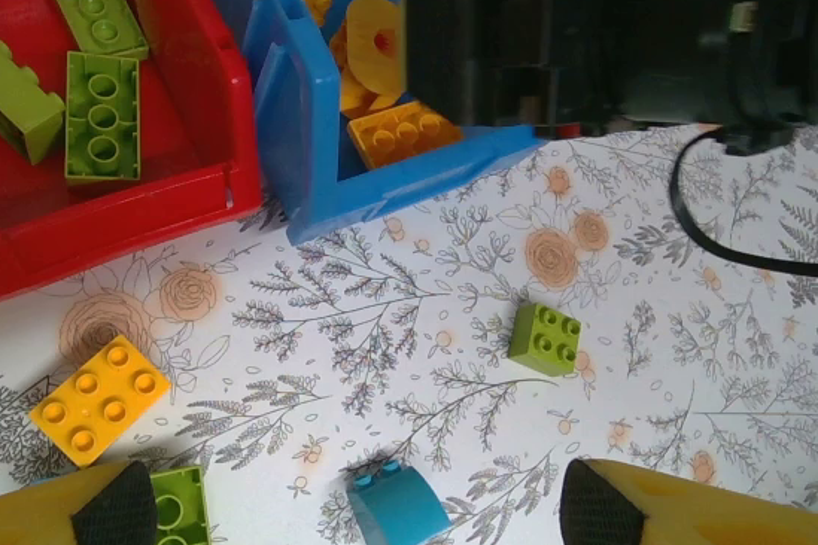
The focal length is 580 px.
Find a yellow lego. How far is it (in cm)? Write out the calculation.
Location: (118, 386)
Edge pixels: (74, 374), (127, 428)
Size in the image = √((127 − 74)² + (428 − 374)²) = 76 px
Physical size ≈ 3.1 cm
Distance from the camera = focal length × physical size ÷ size in the image = 580 × 3.1 ÷ 76 = 23.7 cm
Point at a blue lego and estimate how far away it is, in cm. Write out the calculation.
Location: (398, 512)
Edge pixels: (359, 527), (432, 491)
Size in the image = √((432 − 359)² + (527 − 491)²) = 81 px
Physical size ≈ 3.9 cm
Distance from the camera = focal length × physical size ÷ size in the image = 580 × 3.9 ÷ 81 = 27.9 cm
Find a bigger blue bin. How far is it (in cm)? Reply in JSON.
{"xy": [313, 167], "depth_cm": 23.2}
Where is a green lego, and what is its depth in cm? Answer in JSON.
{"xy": [2, 90], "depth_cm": 24.2}
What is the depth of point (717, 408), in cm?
37.7
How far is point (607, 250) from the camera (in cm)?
38.1
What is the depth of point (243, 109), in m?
0.24
